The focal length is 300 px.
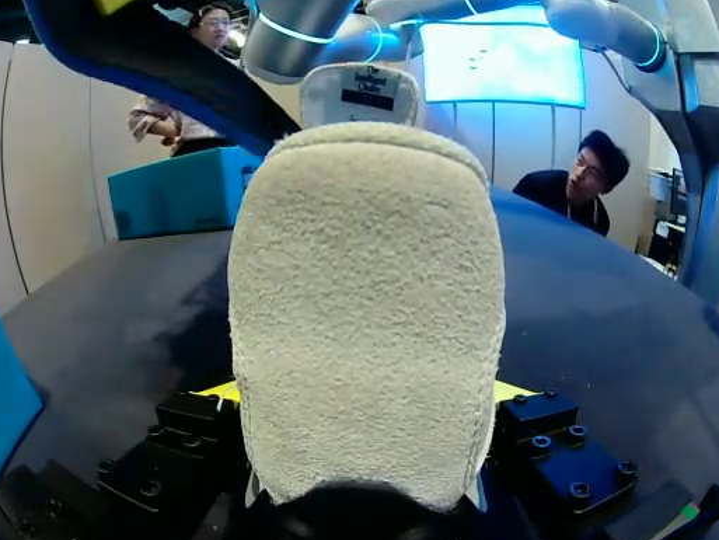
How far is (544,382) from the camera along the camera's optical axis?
14.1 centimetres

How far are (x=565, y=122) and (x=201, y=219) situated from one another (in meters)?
2.59

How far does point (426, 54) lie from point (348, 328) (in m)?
2.13

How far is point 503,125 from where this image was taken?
1847mm

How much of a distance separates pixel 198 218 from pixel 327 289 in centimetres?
50.8

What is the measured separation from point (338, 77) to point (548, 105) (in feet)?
6.25

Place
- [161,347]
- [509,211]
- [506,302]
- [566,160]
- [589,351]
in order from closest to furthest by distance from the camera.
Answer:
[589,351]
[161,347]
[506,302]
[509,211]
[566,160]

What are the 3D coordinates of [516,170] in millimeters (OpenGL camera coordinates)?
(1189, 753, -1938)

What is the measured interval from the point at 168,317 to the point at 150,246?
11.59 inches

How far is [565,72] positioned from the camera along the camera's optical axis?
105.0 centimetres

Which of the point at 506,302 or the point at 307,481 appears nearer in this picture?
the point at 307,481

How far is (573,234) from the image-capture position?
388 mm

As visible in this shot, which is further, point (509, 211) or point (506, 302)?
point (509, 211)

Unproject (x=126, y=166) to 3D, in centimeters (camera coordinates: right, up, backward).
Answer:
(-176.9, 76.8, -162.9)

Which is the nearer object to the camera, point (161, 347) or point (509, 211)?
point (161, 347)

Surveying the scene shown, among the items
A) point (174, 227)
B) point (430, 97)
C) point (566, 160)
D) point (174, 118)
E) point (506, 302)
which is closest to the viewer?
point (506, 302)

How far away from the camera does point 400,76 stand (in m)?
0.14

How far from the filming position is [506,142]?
1.89 meters

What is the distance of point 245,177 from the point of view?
528 mm

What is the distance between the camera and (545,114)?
1.61 metres

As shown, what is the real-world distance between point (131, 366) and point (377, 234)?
8.47 inches

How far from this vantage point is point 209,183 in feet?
1.44

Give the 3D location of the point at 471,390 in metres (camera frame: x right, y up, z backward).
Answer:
(0.021, -0.023, -0.050)
